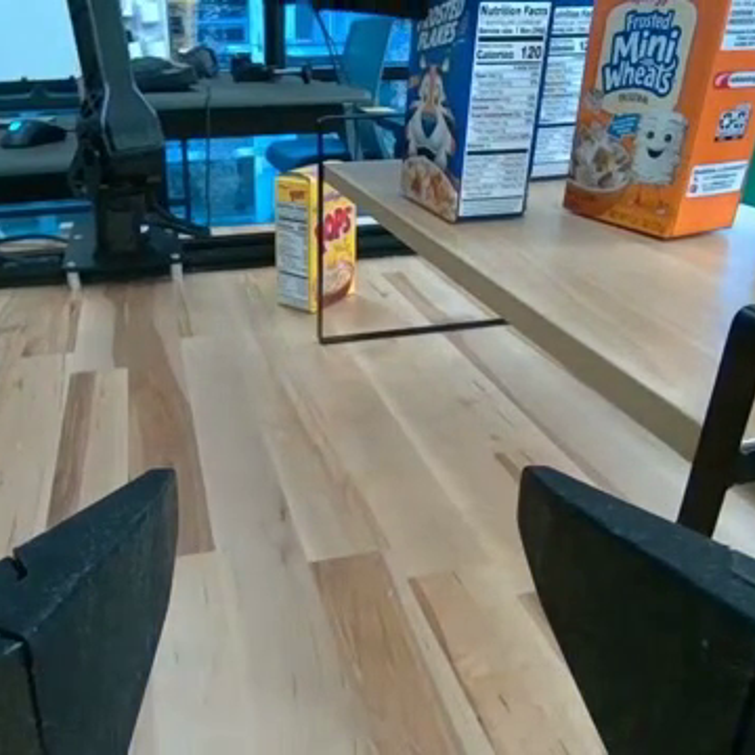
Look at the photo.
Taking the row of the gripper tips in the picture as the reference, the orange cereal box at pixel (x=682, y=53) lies above it.
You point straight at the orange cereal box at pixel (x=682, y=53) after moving 15.7 cm to the right and 8.6 cm up.
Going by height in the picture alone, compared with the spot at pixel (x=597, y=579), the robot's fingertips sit higher.
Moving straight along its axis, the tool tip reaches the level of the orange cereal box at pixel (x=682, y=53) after 22.5 cm.
